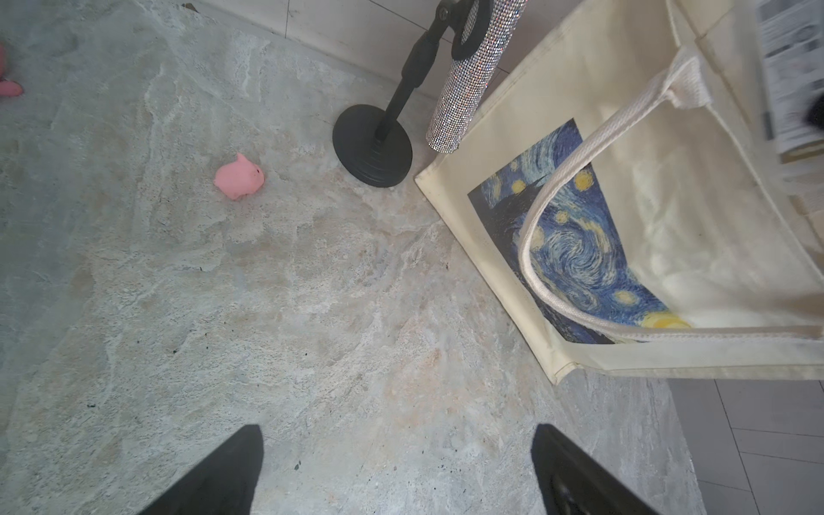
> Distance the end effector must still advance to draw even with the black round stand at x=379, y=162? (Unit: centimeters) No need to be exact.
33 cm
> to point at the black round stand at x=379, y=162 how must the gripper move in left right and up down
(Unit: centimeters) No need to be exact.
left by 3 cm, then up by 4 cm
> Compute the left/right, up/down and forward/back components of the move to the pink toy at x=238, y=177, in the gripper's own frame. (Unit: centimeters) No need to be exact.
left by 16 cm, then up by 4 cm, then forward by 23 cm
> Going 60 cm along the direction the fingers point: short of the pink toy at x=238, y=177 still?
no
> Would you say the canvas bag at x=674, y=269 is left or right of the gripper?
right
